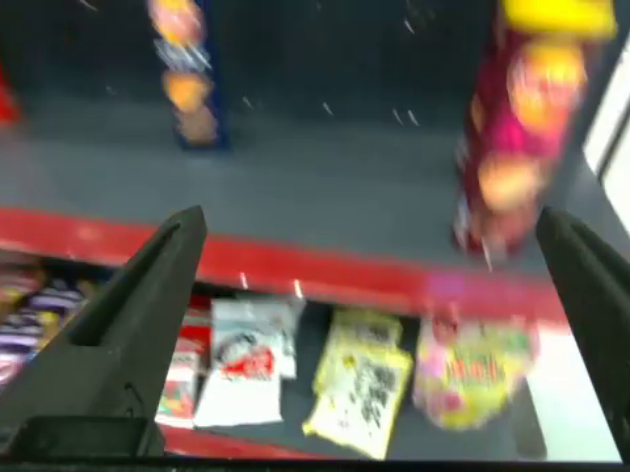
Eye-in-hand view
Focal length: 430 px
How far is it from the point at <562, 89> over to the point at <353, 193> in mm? 234 mm
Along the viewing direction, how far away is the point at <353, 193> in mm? 473 mm
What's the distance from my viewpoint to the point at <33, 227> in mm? 441 mm
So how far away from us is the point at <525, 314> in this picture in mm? 365 mm
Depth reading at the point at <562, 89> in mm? 279 mm
